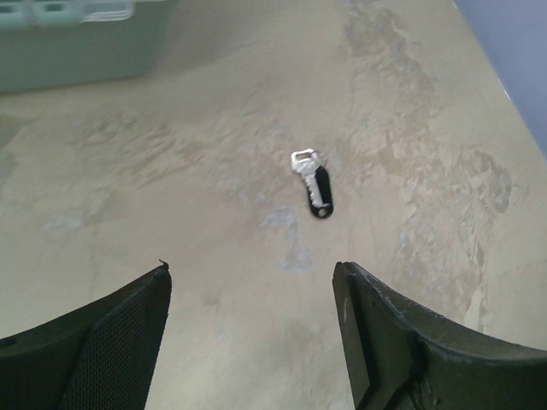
Please report the distance between the lens and the point at column 64, row 201.
=> Somewhere near 0.257 metres.
Determine the additional camera distance of the point at column 441, row 32 over the point at column 424, row 317.
=> Around 0.337 metres, I think.
Estimate the camera's range to the key near column 314, row 184.
=> Its depth is about 0.326 metres.
Quick one: depth of the point at column 248, row 130?
=> Maybe 0.317 metres.
Give me the depth of the point at column 101, row 143.
=> 0.274 metres, roughly.
How far off is the point at column 117, row 266 from whoever took this picture?
=> It's about 0.260 metres away.
